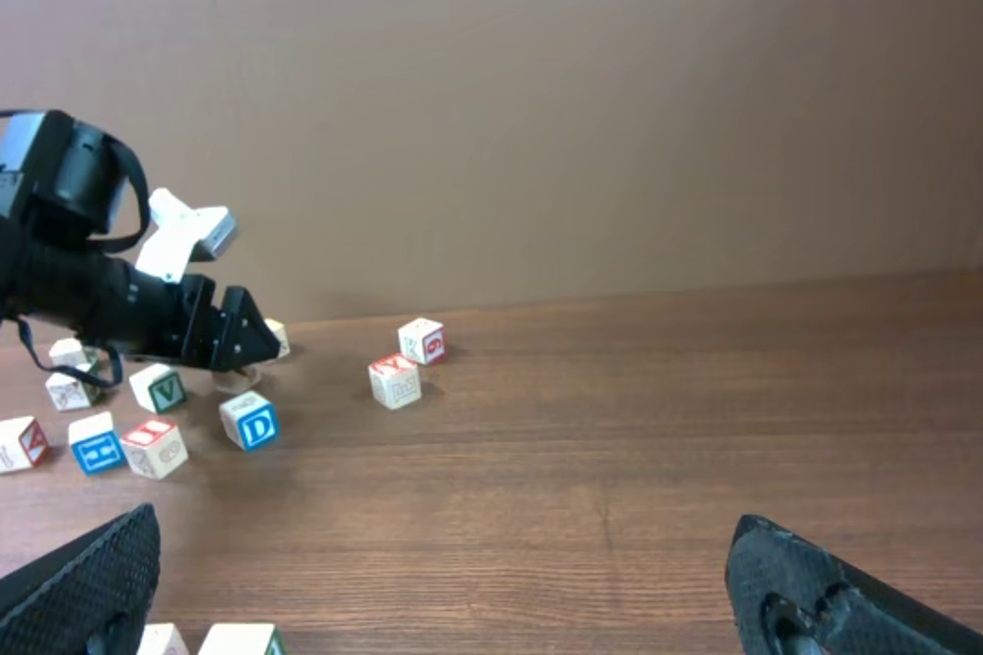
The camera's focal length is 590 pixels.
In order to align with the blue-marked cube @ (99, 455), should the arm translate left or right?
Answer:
Left
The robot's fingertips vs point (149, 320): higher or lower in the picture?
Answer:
Lower
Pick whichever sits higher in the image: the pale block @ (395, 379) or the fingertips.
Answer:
The pale block @ (395, 379)
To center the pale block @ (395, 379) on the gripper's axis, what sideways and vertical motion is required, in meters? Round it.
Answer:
Left: 0.04 meters / down: 0.16 meters
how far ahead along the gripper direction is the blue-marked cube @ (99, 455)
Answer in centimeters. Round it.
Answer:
About 28 centimeters
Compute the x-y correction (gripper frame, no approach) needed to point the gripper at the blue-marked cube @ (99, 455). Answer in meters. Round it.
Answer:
Left: 0.26 meters / down: 0.20 meters
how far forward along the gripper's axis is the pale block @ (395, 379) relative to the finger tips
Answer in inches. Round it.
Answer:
About 13 inches
